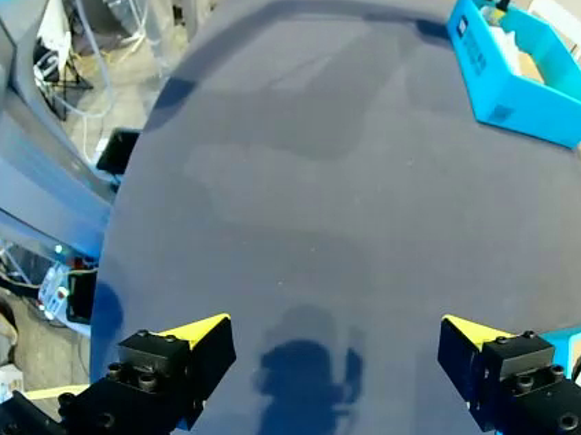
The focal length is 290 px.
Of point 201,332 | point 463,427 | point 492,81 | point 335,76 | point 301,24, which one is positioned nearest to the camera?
point 201,332

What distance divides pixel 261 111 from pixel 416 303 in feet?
1.309

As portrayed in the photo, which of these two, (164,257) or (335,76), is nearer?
(164,257)

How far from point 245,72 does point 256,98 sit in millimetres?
86

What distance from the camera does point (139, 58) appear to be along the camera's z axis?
177.4 centimetres

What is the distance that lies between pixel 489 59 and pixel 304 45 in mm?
385

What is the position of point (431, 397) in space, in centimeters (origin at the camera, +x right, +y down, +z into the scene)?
(18.1, 24.9, 30.3)

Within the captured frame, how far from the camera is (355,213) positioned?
40.6 centimetres

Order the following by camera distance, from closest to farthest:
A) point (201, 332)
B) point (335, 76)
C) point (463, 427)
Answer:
point (201, 332) → point (463, 427) → point (335, 76)

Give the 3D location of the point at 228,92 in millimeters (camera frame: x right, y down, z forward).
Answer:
(-125, -235, 509)

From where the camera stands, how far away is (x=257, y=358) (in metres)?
0.345

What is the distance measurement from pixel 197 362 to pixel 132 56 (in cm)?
250.1

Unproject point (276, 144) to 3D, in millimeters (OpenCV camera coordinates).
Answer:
(-24, -117, 456)

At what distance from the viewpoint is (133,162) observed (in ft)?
1.539

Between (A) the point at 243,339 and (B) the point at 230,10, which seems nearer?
(A) the point at 243,339

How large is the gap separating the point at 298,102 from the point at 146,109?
4.832 ft

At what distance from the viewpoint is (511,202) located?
39.2 centimetres

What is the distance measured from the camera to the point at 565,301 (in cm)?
31.7

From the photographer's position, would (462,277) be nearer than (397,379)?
No

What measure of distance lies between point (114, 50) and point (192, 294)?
2.615m

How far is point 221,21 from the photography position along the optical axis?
61.6 cm

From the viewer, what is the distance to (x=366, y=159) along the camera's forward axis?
43.6 centimetres

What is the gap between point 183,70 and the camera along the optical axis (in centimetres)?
54.9
